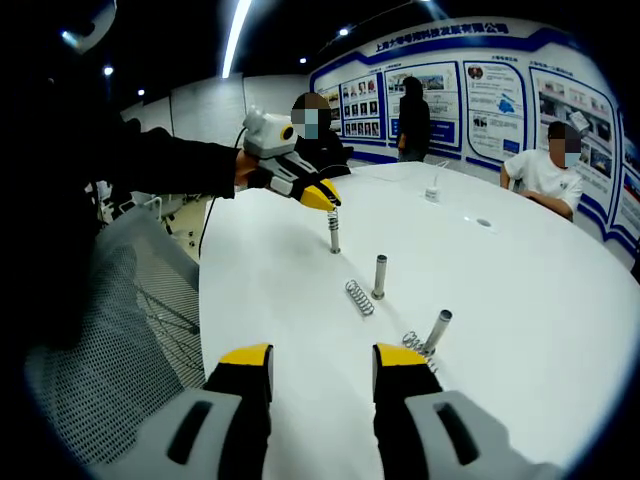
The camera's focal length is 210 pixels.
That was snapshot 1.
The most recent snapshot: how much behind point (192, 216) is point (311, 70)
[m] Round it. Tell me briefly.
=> Approximately 0.8 meters.
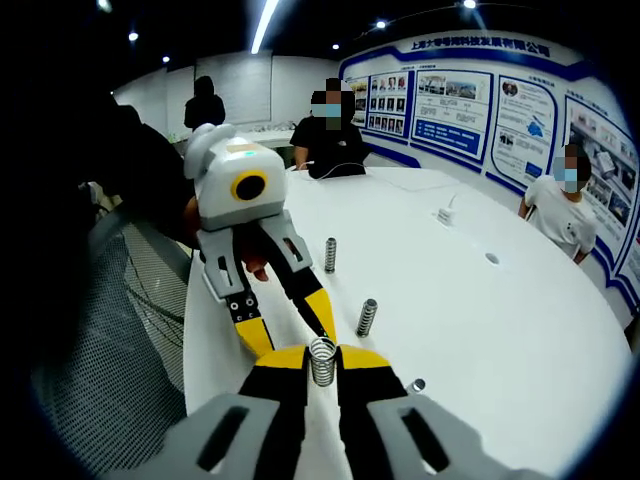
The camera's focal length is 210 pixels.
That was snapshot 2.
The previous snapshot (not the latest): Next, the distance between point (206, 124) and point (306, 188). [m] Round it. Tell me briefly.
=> Best guess: 4.5 meters.
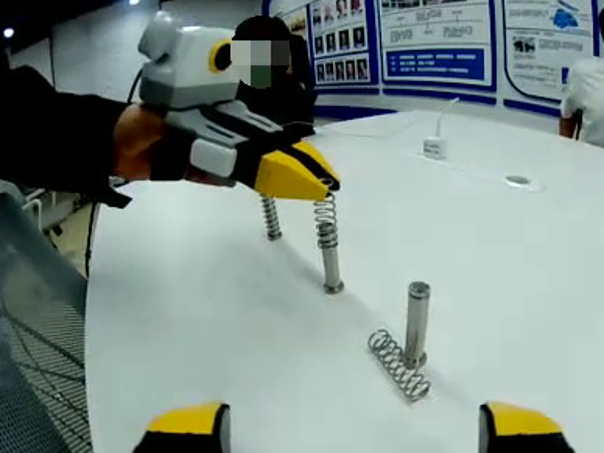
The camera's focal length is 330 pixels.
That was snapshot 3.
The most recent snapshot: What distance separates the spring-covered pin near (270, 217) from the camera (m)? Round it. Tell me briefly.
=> It's 0.3 meters away.
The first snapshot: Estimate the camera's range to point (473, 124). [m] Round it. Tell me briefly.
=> Close to 1.4 meters.
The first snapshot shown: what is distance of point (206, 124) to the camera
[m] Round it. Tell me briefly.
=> 3.3 meters, roughly.
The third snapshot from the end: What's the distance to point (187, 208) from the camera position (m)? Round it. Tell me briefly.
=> That's 3.2 meters.
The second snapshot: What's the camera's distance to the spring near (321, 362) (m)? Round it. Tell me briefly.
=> About 0.1 meters from the camera.
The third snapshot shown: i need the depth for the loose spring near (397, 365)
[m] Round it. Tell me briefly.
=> Roughly 0.2 meters.
